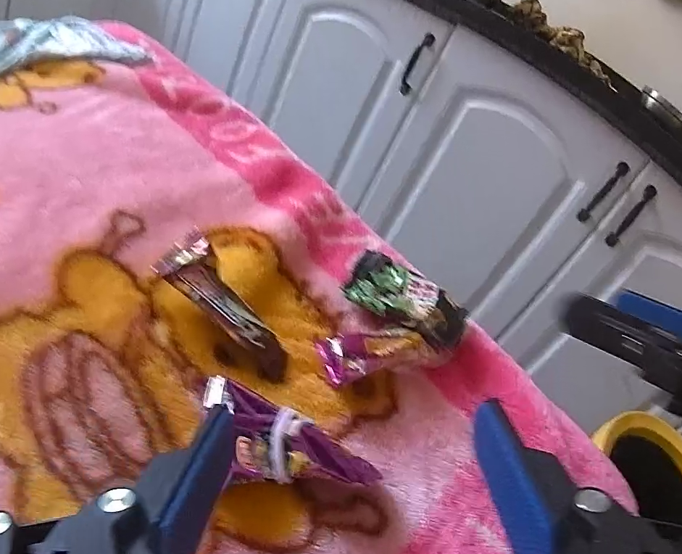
the spot at pixel (12, 321) depth (from camera) = 17.5 cm
the spot at pixel (670, 135) depth (from camera) = 51.5 cm
greater camera distance (the spot at pixel (267, 62), the spot at pixel (124, 43)) = The spot at pixel (267, 62)
Euclidean the spot at pixel (124, 43)–the spot at pixel (12, 321) = 40.9 cm
